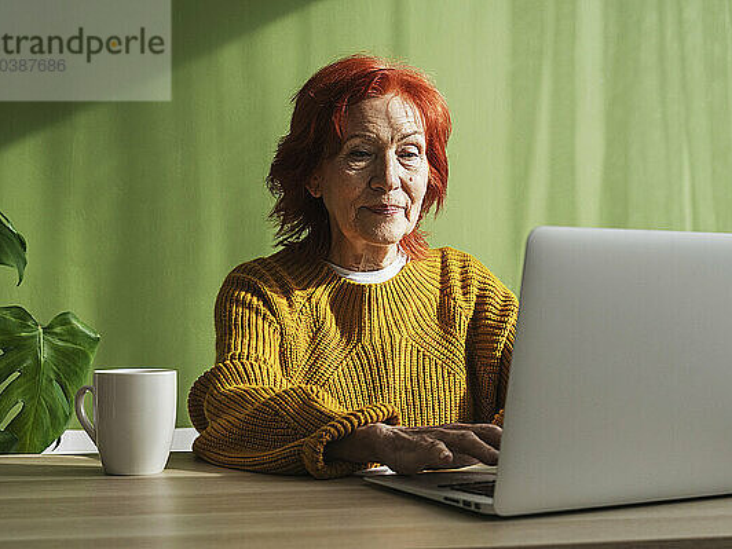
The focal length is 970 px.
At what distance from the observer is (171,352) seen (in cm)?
267

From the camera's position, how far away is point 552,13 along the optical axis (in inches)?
111

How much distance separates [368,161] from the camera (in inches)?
60.4

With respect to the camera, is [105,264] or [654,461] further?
[105,264]

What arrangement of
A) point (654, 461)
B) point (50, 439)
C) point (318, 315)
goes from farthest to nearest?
point (50, 439) > point (318, 315) > point (654, 461)

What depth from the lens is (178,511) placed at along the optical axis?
0.93 metres

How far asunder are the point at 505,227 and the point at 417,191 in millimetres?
1303

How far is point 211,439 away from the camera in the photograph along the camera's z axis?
126 cm

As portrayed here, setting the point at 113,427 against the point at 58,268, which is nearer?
the point at 113,427

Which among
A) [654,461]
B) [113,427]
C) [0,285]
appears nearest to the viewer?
[654,461]

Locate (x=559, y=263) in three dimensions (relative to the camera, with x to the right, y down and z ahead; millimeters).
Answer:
(163, -9, 819)

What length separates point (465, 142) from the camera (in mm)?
2790

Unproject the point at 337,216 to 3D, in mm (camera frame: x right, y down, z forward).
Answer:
(-45, -92, 1547)

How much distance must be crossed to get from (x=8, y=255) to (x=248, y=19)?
944 mm

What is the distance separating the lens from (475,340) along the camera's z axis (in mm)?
1553

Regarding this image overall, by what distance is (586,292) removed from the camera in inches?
32.8

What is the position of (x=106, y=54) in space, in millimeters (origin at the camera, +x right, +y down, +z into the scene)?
(-711, -604, 2676)

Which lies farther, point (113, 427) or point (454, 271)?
point (454, 271)

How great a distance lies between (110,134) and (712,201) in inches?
68.8

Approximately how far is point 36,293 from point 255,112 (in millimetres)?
772

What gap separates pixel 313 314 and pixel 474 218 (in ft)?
4.55

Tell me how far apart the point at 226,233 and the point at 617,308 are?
1942mm

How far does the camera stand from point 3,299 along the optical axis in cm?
264
